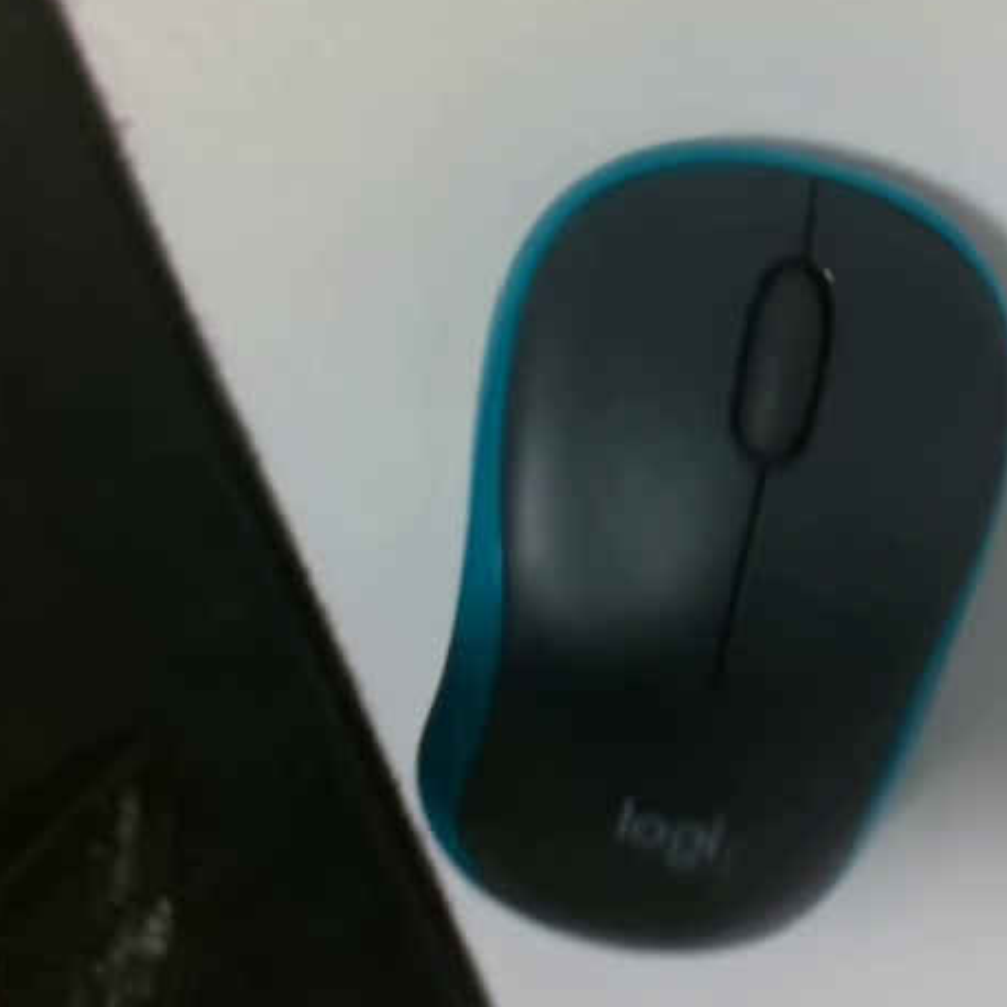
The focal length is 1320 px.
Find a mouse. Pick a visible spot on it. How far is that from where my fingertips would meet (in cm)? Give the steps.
Where the fingertips would meet: at (689, 828), depth: about 12.0 cm
Mouse: at (746, 414), depth: about 13.0 cm
Ahead = object depth - fingertip depth = 13.0 - 12.0 = 1.0 cm
Right of the fingertips: about 0.6 cm
Down from the fingertips: about -3.8 cm
Straight-line distance = sqrt(ahead^2 + right^2 + down^2) = sqrt(1.0^2 + 0.6^2 + (-3.8)^2) = 4.0 cm
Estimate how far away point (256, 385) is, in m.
0.159
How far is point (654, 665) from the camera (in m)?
0.132
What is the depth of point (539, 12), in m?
0.144
